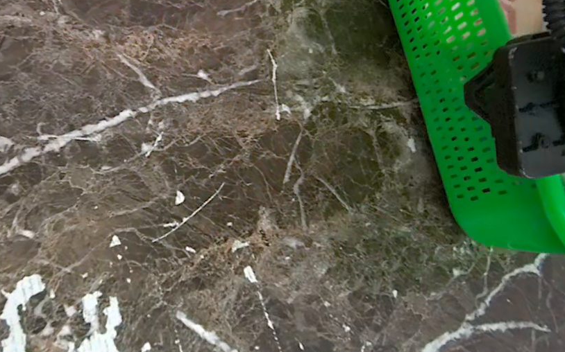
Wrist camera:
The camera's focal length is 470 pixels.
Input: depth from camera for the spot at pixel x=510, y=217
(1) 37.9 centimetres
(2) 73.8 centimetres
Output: (1) 37.9 centimetres
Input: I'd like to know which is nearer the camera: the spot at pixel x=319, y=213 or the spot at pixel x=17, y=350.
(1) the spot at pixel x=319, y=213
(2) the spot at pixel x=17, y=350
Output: (2) the spot at pixel x=17, y=350
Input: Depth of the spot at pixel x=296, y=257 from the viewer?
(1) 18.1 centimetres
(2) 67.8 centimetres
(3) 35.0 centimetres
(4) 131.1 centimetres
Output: (3) 35.0 centimetres
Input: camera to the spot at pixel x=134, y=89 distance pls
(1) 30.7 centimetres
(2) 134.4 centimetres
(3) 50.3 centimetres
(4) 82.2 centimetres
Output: (1) 30.7 centimetres
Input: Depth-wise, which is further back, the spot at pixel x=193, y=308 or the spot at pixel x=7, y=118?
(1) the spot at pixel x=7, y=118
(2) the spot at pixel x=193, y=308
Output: (2) the spot at pixel x=193, y=308
